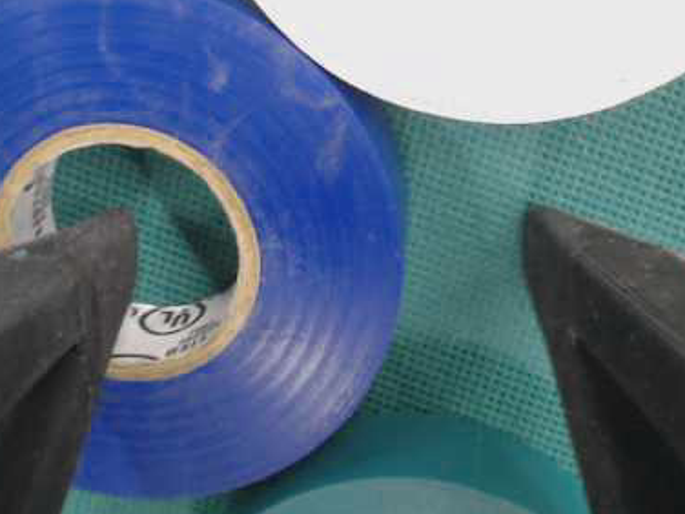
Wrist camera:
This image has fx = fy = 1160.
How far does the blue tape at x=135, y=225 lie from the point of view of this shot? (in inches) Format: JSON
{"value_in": 7}

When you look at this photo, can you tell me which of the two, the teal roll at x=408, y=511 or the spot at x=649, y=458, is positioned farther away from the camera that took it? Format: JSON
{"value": "teal roll at x=408, y=511"}

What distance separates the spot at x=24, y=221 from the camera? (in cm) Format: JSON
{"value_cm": 16}

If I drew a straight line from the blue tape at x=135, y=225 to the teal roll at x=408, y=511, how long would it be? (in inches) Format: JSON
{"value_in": 2}

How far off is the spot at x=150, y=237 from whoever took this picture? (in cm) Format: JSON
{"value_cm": 17}

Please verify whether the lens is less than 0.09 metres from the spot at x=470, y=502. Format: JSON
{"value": false}

